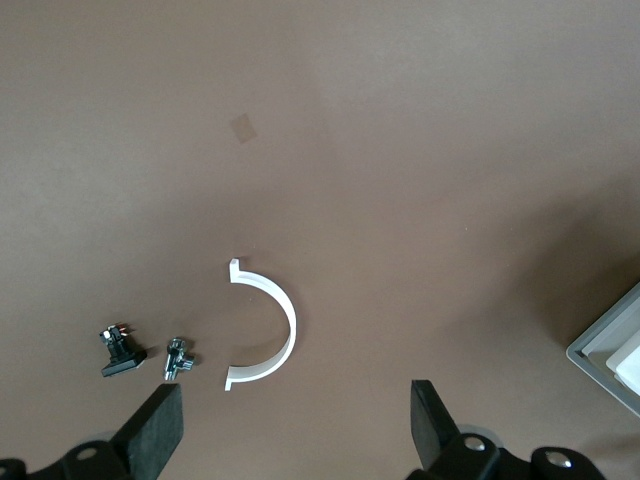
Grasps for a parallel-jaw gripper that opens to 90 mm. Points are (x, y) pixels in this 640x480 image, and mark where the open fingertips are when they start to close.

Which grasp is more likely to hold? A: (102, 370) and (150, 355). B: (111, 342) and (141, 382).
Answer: A

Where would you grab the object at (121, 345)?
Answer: [[92, 363], [144, 339]]

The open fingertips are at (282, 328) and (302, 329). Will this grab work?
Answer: Yes

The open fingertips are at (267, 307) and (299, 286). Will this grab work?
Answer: Yes

